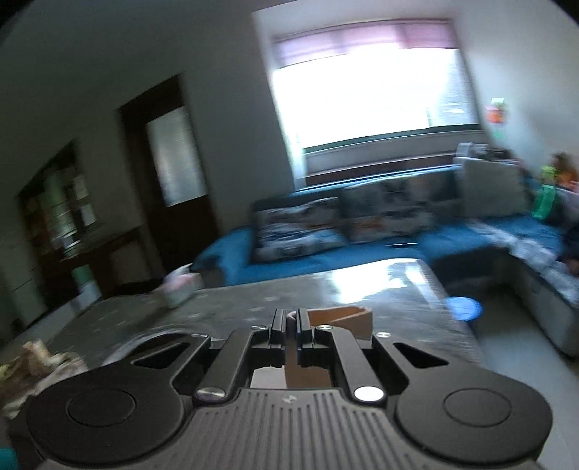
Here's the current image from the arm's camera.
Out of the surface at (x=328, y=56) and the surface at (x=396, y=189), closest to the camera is the surface at (x=396, y=189).
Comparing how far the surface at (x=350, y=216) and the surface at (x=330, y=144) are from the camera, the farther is the surface at (x=330, y=144).
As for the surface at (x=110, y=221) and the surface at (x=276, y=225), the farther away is the surface at (x=110, y=221).
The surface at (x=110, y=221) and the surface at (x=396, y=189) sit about 2.9 meters from each other.
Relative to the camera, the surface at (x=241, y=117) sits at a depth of 2.0 meters.
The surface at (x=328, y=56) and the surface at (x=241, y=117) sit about 1.3 meters from each other.
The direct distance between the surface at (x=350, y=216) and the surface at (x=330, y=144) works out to 1.1 meters.
